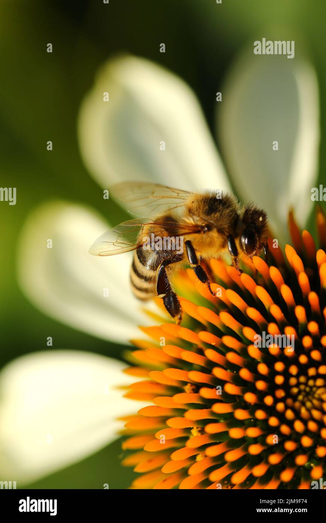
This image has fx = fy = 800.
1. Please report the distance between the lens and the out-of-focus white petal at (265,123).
It's about 6.8 centimeters away.
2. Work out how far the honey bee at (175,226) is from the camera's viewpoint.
Looks like 5.5 centimeters.
